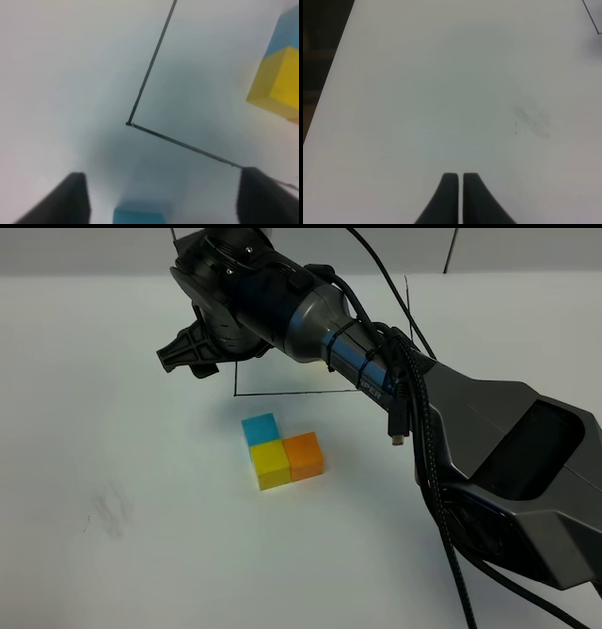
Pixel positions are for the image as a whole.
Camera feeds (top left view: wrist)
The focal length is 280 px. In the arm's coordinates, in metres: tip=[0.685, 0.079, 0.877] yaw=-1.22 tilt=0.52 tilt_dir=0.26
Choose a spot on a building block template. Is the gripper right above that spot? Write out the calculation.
Building block template: pixel (278, 80)
Going straight down, the gripper lands at: (142, 165)
Error right in the picture ≈ 0.094 m
Error up in the picture ≈ 0.062 m
Picture right, in the arm's axes = (cos(yaw), sin(yaw)) = (cos(-1.22), sin(-1.22)) = (0.344, -0.939)
Picture up, in the arm's axes = (-sin(yaw), cos(yaw)) = (0.939, 0.344)
Move = error right * picture right + error up * picture up = 0.094 * (0.344, -0.939) + 0.062 * (0.939, 0.344) = (0.091, -0.067) m
Target = tip + move = (0.685, 0.079) + (0.091, -0.067) = (0.776, 0.012) m
Distance to move = sqrt(0.091^2 + (-0.067)^2) = 0.113 m
Lined up (within 0.02 m)? 0.113 >= 0.02, so no
